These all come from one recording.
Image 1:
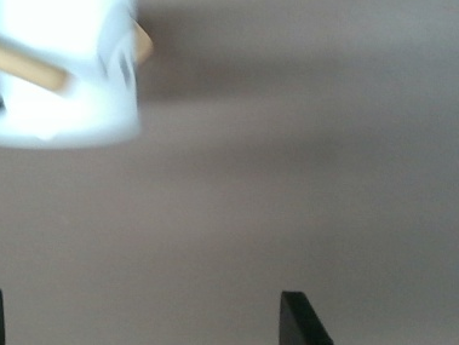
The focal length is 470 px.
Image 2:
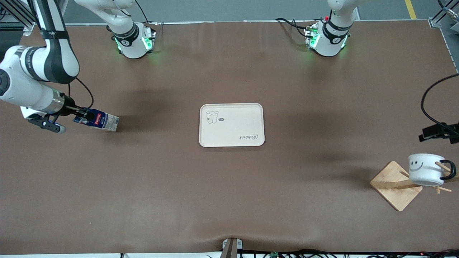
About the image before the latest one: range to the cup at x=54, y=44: 20.2 cm
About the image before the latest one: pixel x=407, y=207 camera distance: 56.7 cm
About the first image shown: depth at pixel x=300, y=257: 56.4 cm
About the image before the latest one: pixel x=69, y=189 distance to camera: 50.8 cm
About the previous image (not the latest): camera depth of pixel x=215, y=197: 53.4 cm
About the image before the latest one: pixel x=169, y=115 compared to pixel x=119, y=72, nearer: pixel x=119, y=72
